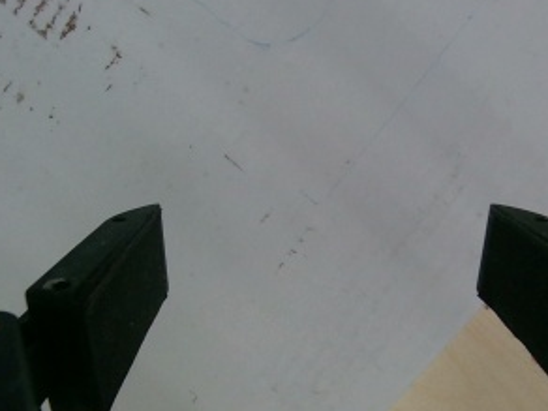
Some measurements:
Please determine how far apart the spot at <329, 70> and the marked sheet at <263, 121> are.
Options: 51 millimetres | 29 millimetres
51 millimetres
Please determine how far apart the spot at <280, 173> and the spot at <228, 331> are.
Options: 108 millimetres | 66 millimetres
108 millimetres
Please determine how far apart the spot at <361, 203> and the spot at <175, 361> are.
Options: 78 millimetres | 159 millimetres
159 millimetres
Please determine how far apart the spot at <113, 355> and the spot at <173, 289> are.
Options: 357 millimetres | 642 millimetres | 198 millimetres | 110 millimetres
198 millimetres
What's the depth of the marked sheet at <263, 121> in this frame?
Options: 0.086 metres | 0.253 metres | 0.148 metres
0.253 metres
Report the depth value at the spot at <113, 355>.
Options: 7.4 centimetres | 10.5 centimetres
7.4 centimetres
